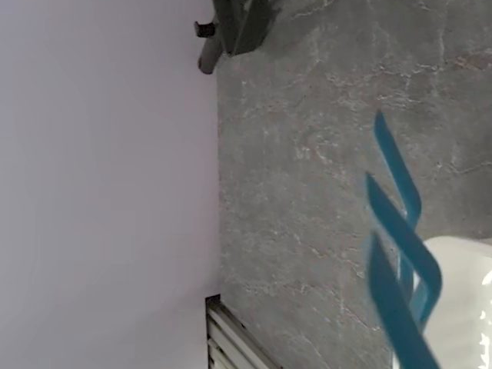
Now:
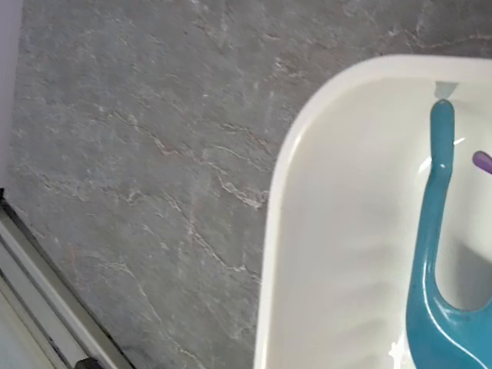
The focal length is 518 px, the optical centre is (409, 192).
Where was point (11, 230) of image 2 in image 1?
[229, 324]
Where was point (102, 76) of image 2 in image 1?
[274, 211]
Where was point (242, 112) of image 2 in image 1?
[361, 224]
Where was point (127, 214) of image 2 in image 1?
[301, 301]
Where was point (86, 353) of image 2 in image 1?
out of view
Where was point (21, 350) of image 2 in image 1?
out of view
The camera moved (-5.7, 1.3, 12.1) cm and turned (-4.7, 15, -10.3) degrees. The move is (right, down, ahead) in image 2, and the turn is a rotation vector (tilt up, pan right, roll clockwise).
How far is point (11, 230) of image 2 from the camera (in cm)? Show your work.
Same point in image 1: (229, 324)
Lens distortion: small, but non-square pixels can throw off triangulation
Depth by eye: about 45.1 cm
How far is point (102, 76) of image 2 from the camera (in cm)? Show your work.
Same point in image 1: (274, 211)
Lens distortion: small, but non-square pixels can throw off triangulation
Depth by eye: about 35.1 cm
